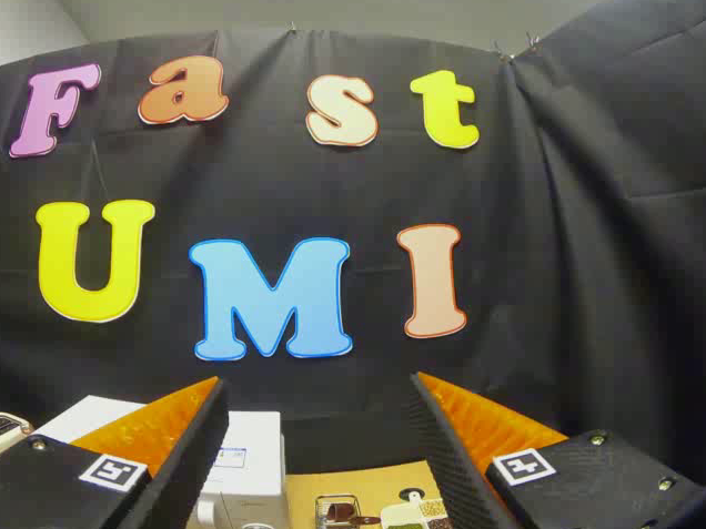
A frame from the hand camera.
How far from the camera would you say the point at column 245, row 486 is? I need it in mm. Return JSON. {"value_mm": 374}
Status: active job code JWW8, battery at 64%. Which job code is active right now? The active job code is JWW8.
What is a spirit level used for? Checking whether a surface is level.
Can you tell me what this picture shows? A two-fingered gripper points toward a black cloth backdrop with colourful cut-out letters on it, with a white box-like object and a few small items on a yellowish surface below.
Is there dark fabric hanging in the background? Yes, a black cloth.
How far back from the lens is the surface at column 112, row 446? I need it in mm. Return JSON. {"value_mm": 77}
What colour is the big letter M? The letter M is light blue.
